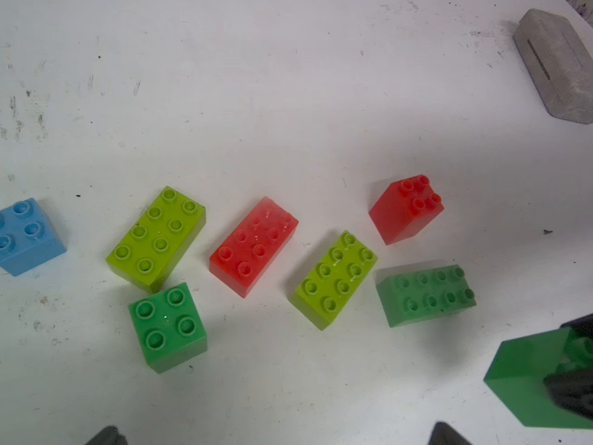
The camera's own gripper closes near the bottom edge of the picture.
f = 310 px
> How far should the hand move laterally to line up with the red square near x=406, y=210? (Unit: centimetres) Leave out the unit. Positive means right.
+9.5
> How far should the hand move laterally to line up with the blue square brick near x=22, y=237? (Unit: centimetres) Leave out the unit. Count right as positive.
-15.1
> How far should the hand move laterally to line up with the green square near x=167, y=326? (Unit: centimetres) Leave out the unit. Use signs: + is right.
-5.7
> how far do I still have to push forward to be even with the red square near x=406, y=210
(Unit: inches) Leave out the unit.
6.2
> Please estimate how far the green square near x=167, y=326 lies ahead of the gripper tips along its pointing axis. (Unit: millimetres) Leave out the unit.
67
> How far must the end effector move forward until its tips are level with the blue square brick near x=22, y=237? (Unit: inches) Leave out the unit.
4.2
